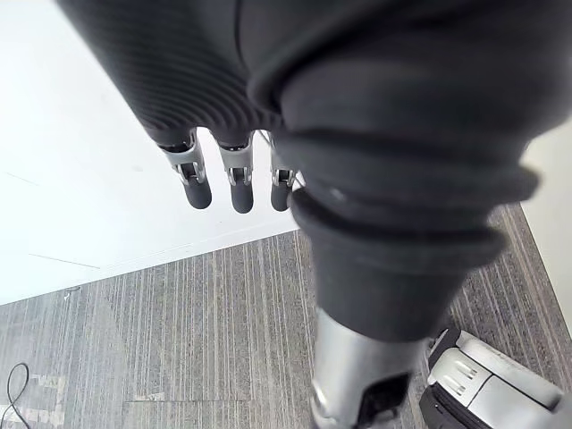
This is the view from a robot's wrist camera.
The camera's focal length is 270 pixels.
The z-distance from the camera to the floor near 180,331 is 26.9 inches.
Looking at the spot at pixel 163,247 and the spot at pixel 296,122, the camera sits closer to the spot at pixel 296,122.
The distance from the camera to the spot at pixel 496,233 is 2.9 inches.
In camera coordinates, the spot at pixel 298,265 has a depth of 24.1 inches.
